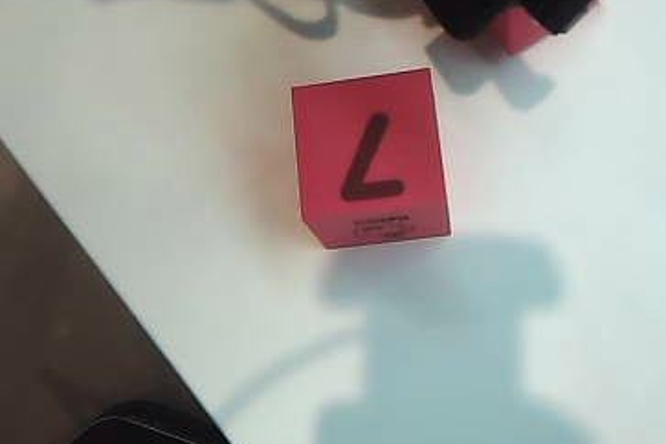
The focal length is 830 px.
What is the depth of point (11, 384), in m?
1.130
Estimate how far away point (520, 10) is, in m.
0.309
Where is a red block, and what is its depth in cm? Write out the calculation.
Location: (366, 131)
Opposite edges: (358, 80), (378, 240)
Size in pixels = √((378 - 358)² + (240 - 80)²) = 161 px
Physical size ≈ 6.1 cm
Distance from the camera = focal length × physical size / size in pixels = 830 × 6.1 / 161 = 31.4 cm
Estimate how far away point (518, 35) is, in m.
0.330
